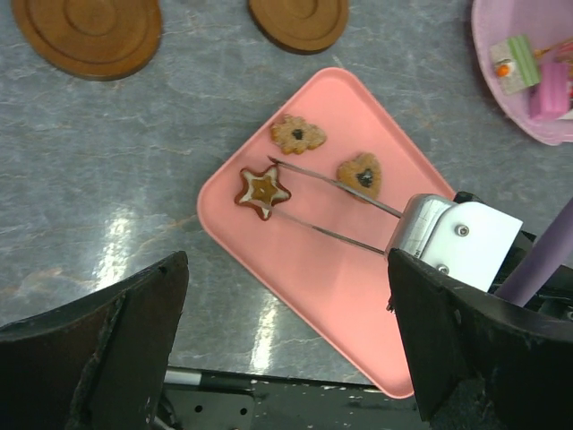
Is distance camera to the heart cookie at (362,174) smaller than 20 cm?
no
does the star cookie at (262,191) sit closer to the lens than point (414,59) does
yes
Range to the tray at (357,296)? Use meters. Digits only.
0.364
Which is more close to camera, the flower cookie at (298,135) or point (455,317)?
point (455,317)
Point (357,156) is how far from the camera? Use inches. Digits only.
14.6
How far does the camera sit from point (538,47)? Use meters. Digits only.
0.472
